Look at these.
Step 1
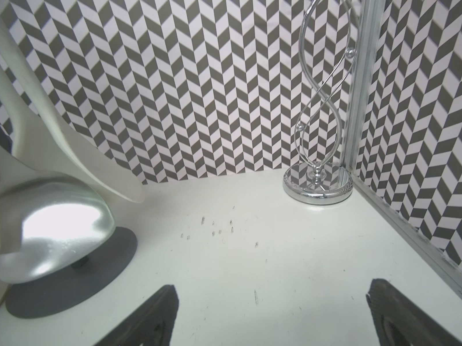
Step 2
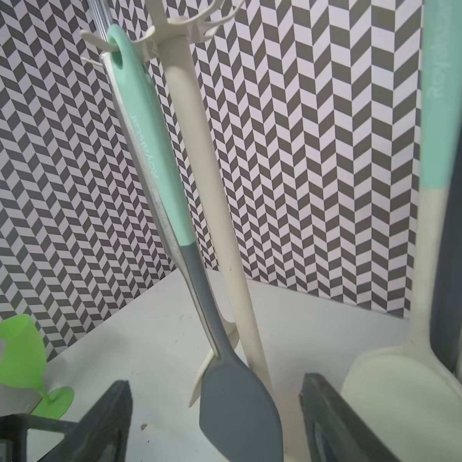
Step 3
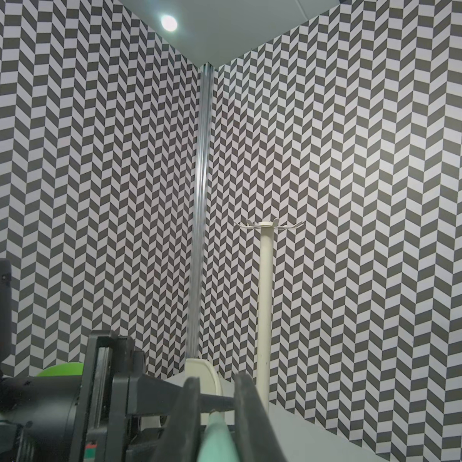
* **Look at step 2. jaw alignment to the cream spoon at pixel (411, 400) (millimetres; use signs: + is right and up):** (142, -81)
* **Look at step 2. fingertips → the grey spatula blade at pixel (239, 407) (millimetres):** 147
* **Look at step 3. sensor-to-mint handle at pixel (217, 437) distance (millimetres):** 72
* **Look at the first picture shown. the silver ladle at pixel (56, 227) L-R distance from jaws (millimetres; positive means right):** -217
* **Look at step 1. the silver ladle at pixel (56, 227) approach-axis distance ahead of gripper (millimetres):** 98
